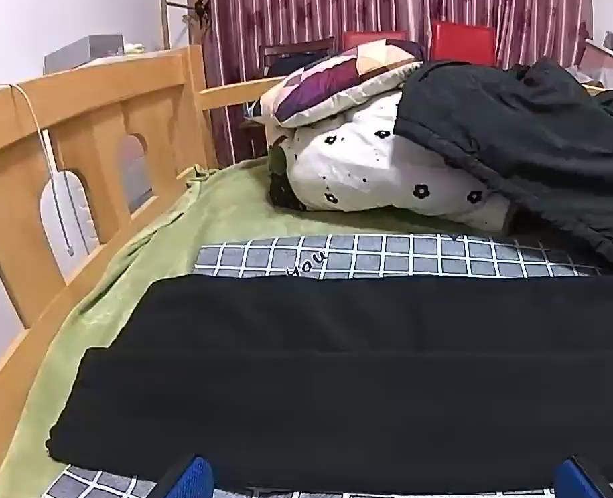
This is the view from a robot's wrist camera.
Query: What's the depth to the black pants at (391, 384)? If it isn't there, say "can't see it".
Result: 366 millimeters
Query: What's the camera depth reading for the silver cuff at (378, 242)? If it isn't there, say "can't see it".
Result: can't see it
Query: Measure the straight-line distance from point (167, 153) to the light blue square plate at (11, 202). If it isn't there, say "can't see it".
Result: can't see it
